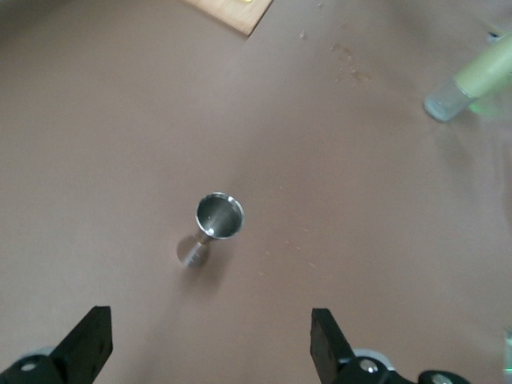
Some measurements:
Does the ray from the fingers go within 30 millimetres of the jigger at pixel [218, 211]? yes
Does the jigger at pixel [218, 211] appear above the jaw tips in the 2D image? yes
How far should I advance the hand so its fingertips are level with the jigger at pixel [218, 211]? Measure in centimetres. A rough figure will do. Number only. 20
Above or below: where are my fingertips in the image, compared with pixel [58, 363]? above
